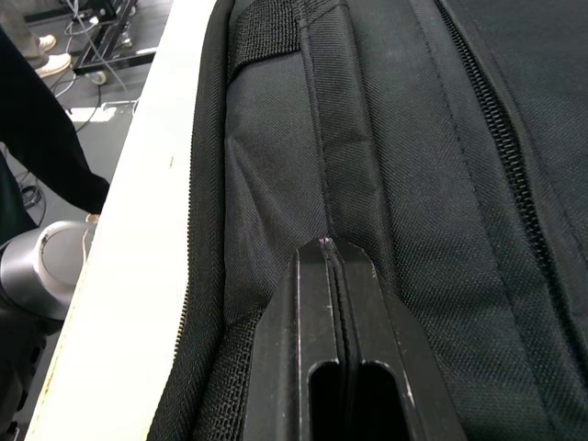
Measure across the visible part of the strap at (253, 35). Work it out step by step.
Actual size ≈ 3.0 cm
Endpoints: (229, 47), (293, 17)
Size in the image = √((293 − 229)² + (47 − 17)²) = 71 px
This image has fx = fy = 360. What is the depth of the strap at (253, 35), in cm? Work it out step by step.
Depth = focal length × actual size / size in the image = 360 × 3.0 / 71 = 15.2 cm
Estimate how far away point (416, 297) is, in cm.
8.8
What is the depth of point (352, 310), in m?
0.065
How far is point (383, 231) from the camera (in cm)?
9.6
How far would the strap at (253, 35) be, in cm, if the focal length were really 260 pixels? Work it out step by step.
Depth = focal length × actual size / size in the image = 260 × 3.0 / 71 = 11.0 cm
